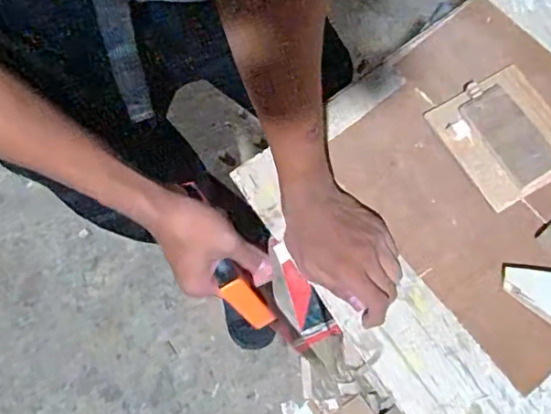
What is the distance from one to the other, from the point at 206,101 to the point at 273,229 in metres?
0.899

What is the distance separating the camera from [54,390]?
127.4 cm

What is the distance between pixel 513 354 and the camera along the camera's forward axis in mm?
482

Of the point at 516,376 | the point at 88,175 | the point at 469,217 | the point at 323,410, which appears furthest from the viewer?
the point at 323,410

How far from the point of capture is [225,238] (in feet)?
1.622

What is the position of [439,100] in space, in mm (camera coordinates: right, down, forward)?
(180, -116, 568)

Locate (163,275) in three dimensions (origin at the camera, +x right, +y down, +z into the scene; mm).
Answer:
(-263, 160, 1316)

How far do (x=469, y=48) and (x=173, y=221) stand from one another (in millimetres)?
376

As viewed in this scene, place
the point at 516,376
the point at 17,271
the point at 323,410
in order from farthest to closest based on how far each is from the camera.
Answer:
the point at 17,271 > the point at 323,410 > the point at 516,376

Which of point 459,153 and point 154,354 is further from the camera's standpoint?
point 154,354

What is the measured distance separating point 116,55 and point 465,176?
1.151ft

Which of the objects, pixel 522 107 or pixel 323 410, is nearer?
pixel 522 107

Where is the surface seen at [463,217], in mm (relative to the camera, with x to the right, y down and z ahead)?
(191, 10, 531)

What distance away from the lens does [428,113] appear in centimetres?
56.5

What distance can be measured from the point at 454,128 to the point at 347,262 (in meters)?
0.187

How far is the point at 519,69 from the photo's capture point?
55.9 cm

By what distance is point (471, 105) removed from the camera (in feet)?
1.793

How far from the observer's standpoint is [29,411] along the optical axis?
1.267 metres

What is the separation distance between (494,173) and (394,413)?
29.46 inches

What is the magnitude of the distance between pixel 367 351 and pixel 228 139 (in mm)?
950

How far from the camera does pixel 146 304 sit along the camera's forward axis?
129.8cm

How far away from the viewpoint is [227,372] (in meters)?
1.230

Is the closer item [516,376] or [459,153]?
[516,376]
